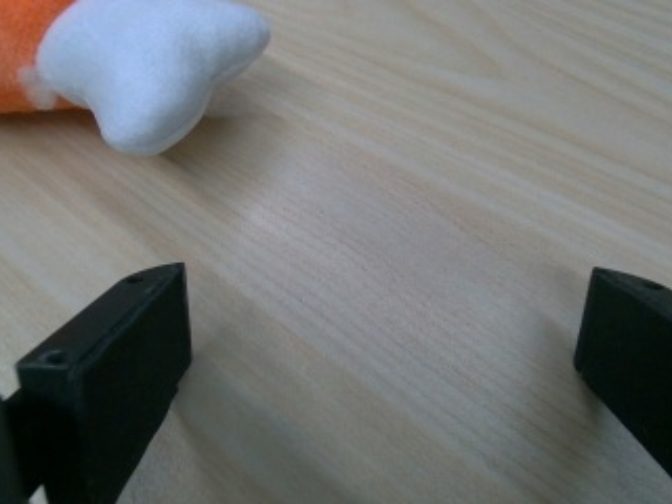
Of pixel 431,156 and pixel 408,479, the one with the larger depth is pixel 431,156.
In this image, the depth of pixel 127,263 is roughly 0.11 m.
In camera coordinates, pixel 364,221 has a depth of 0.12 m.
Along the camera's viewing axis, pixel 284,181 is 0.12 m out.
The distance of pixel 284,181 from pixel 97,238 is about 0.05 m.
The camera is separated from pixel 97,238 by 0.12 m.
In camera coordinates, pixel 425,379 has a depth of 0.10 m.
